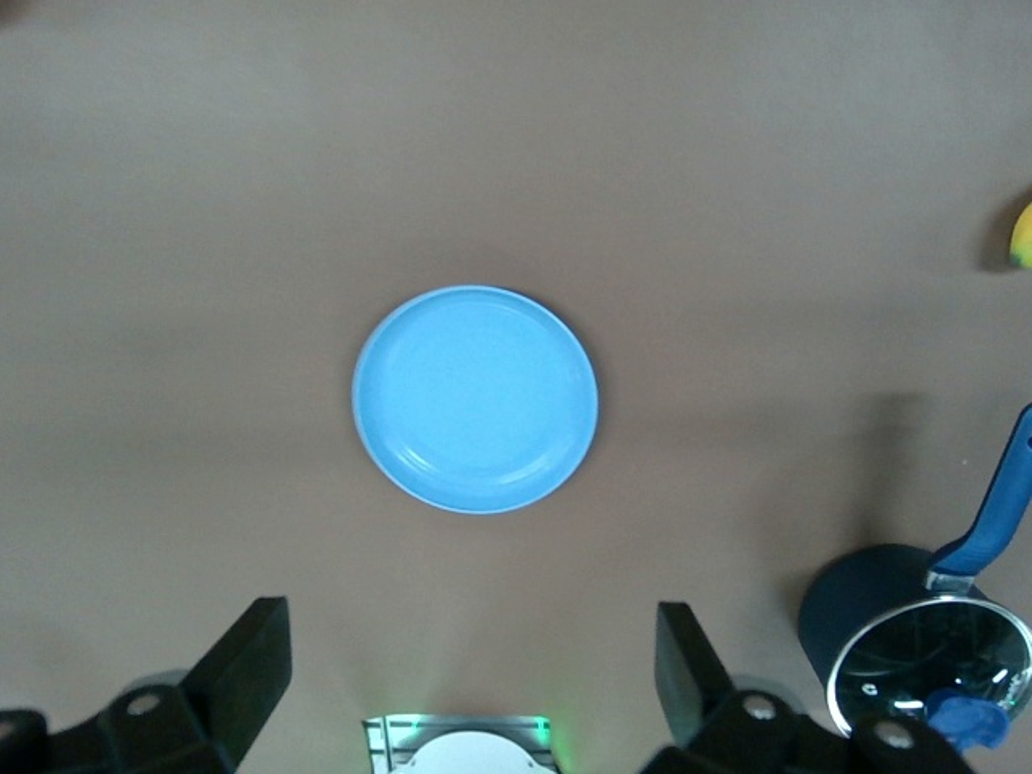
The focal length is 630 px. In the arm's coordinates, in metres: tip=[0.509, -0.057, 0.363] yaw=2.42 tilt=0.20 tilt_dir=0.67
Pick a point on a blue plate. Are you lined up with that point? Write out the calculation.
Blue plate: pixel (474, 391)
Going straight down, the gripper lands at: (517, 327)
Offset right in the image ≈ -0.037 m
Offset up in the image ≈ -0.055 m
Image right, in the arm's axes = (cos(yaw), sin(yaw)) = (cos(2.42), sin(2.42)) = (-0.751, 0.661)
Image up, in the arm's axes = (-sin(yaw), cos(yaw)) = (-0.661, -0.751)
Move = offset right × image right + offset up × image up = -0.037 × (-0.751, 0.661) + (-0.055) × (-0.661, -0.751) = (0.064, 0.017) m
Target = tip + move = (0.509, -0.057) + (0.064, 0.017) = (0.573, -0.040) m
Length of the move = √(0.064² + 0.017²) = 0.066 m
Lined up (within 0.02 m)? 0.066 ≥ 0.02, so no
